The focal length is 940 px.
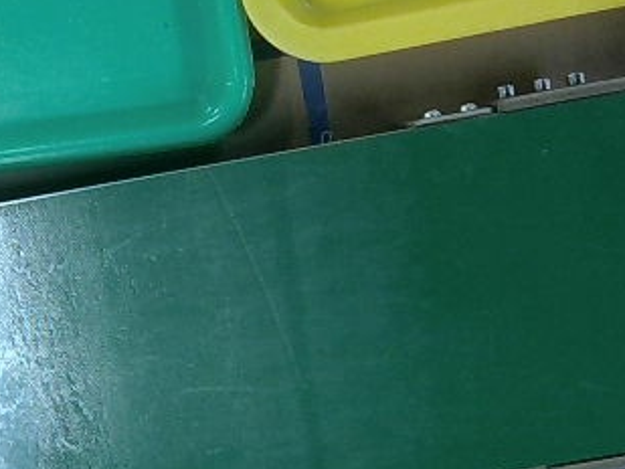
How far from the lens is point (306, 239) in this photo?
381mm

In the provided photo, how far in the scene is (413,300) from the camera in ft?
1.259

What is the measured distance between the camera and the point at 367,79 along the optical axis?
44.2 centimetres

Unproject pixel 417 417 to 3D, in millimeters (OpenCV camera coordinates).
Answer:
(44, 76, 389)

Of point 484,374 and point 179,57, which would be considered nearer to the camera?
point 484,374

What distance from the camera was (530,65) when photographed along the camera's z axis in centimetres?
44.1

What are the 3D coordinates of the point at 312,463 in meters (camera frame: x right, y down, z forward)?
(0.000, 0.097, 0.391)

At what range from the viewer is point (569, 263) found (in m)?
0.382

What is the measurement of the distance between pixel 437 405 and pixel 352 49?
15.7 cm

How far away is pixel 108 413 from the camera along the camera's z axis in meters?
0.390

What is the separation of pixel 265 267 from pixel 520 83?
0.509 ft

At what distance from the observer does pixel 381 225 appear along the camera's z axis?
0.381 meters

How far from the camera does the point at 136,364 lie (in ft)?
1.272

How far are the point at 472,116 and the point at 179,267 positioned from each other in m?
0.133

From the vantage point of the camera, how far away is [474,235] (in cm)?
38.1

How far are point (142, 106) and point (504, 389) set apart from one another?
20.8 cm

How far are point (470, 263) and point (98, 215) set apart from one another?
0.152 meters

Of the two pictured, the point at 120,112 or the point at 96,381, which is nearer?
the point at 96,381

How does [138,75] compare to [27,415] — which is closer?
[27,415]

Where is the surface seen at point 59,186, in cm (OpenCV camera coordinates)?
(-12.0, -2.2, 44.7)

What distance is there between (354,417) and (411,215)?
0.087 metres
